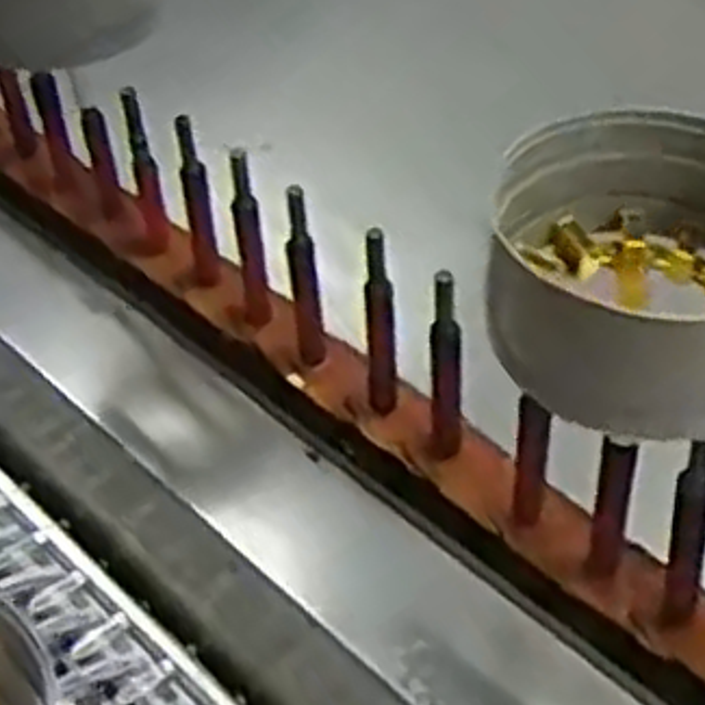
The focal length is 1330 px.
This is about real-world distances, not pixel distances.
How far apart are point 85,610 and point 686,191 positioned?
0.468 meters

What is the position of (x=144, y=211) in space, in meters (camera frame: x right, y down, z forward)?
(-0.142, -0.097, 0.905)

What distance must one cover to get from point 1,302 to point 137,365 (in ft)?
0.537

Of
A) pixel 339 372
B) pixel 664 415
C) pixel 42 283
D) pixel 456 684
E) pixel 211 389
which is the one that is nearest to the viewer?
pixel 664 415

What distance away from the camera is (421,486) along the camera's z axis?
2.458 feet

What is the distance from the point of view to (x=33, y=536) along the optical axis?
901 mm

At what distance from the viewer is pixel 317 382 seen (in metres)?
0.805

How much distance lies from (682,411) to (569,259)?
0.107 metres

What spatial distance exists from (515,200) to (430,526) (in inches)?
9.37

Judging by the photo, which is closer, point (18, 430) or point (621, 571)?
point (621, 571)

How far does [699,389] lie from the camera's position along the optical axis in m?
0.538

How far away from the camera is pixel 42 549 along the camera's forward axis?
0.898 m

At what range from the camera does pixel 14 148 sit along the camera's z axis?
100.5 centimetres

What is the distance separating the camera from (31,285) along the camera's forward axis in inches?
39.01

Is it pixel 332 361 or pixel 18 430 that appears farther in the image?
pixel 18 430

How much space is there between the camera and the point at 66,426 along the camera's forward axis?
958mm

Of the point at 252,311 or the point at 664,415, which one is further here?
the point at 252,311

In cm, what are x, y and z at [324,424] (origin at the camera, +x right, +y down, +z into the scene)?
(-1.7, 4.2, 80.3)

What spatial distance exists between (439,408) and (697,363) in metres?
0.227

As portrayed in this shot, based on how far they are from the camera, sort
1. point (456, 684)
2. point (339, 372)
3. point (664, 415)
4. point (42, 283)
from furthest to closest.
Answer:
1. point (42, 283)
2. point (339, 372)
3. point (456, 684)
4. point (664, 415)

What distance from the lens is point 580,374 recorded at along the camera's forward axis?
0.547 m

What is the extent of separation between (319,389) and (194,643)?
0.178 meters

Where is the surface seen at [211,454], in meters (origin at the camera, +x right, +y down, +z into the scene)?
(-0.094, 0.067, 0.900)
